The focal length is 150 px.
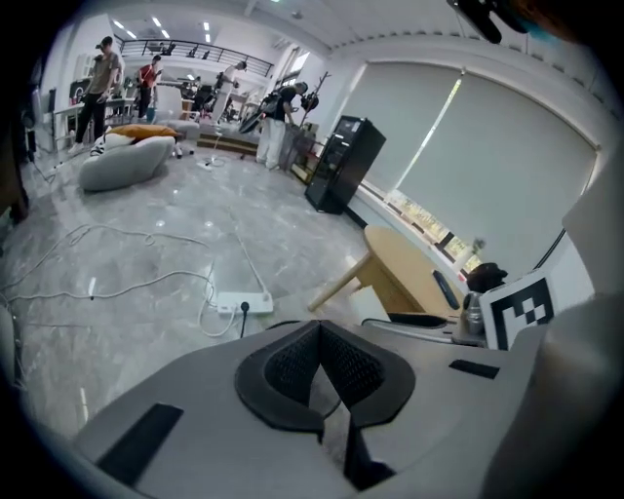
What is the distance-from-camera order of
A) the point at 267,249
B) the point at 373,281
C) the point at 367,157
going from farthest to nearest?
1. the point at 367,157
2. the point at 267,249
3. the point at 373,281

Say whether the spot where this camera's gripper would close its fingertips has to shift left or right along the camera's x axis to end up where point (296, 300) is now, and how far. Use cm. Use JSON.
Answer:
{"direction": "left", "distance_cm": 10.3}

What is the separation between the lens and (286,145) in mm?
2116

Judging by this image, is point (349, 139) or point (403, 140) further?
point (403, 140)

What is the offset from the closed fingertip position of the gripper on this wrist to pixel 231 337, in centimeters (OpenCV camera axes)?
(-31.2, 27.0, 32.6)

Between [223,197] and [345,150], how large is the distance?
116.2 cm

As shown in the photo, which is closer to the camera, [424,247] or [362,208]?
[424,247]

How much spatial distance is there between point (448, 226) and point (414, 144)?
1.022 m

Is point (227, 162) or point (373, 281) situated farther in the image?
point (227, 162)

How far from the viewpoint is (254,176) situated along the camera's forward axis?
163.1cm

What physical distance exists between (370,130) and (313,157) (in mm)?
1392

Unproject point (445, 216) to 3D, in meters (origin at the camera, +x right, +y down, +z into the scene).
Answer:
(1.314, -0.315, 1.210)

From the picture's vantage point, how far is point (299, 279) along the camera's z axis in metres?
0.789

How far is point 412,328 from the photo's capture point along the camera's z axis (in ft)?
0.376

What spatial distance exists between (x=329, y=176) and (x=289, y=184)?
0.706 metres

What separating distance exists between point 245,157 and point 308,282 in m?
2.489

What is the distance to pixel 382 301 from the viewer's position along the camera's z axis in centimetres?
41.2

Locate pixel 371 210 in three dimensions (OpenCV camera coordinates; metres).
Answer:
(0.661, -0.449, 1.671)

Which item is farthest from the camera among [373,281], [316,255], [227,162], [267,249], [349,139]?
[227,162]

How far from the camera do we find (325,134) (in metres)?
2.300

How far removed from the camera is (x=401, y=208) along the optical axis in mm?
1647

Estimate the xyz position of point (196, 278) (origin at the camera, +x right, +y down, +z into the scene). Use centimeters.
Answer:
(-51.5, 13.2, 52.3)

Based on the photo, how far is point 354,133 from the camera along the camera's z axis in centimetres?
113.5

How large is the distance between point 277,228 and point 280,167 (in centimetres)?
186.1

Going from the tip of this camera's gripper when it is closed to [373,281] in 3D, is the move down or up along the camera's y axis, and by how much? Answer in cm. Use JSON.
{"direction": "down", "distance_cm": 5.1}

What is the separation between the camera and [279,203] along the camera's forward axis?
1358mm

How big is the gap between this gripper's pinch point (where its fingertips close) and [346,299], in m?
0.773
